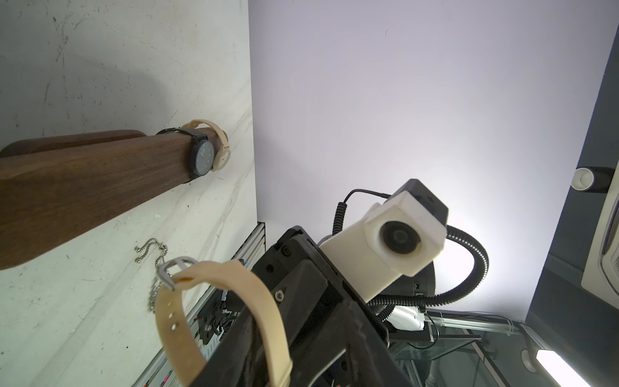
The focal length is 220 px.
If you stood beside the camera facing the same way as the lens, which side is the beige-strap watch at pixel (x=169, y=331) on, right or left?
Left.
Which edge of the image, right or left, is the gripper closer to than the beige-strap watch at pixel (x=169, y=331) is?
Right.
